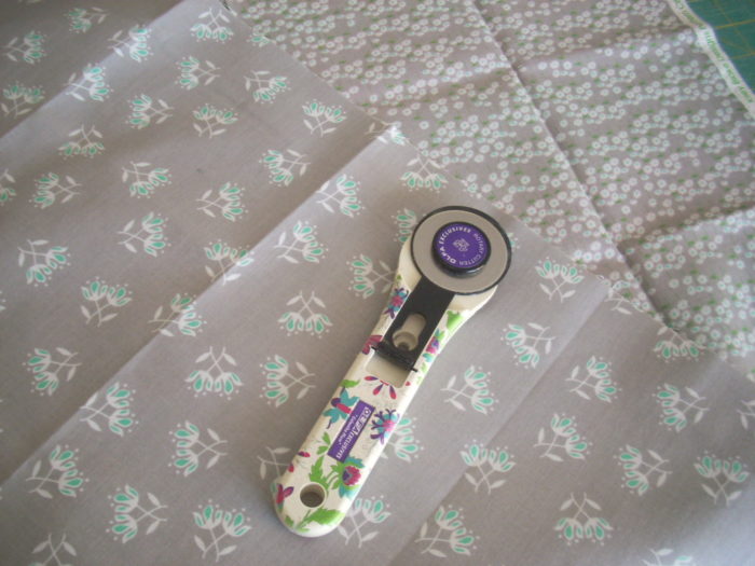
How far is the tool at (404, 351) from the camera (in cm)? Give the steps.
Edges: (485, 214), (280, 521)
True size parallel to the image plane ≈ 16.4 cm
Size in pixels = √((485 - 280)² + (521 - 214)²) = 369 px
Focal length ≈ 810 px
Depth = focal length × true size / size in pixels = 810 × 16.4 / 369 = 36.0 cm
